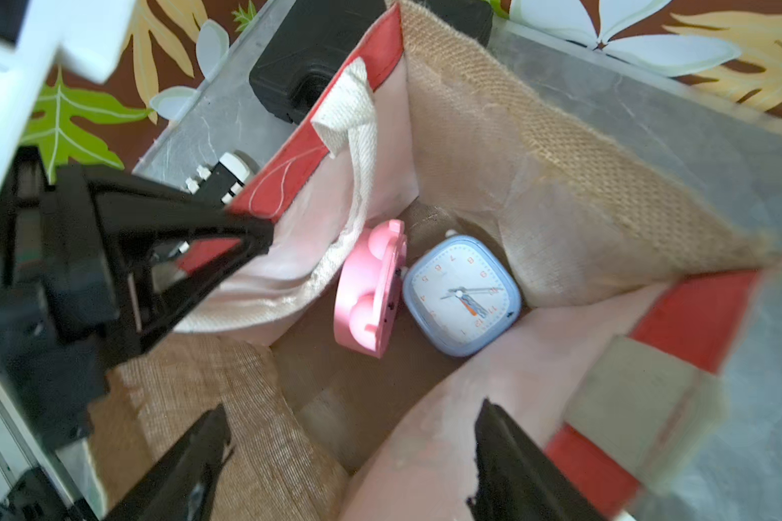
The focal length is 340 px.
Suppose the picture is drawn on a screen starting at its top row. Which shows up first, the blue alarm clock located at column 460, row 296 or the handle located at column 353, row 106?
the handle
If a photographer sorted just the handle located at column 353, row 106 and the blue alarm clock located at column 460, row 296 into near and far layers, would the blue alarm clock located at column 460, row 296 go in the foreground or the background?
the background
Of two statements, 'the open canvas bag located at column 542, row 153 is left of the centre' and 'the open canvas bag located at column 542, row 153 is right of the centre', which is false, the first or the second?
the first
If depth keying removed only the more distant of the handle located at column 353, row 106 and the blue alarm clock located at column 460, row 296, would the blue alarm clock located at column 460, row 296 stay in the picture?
no
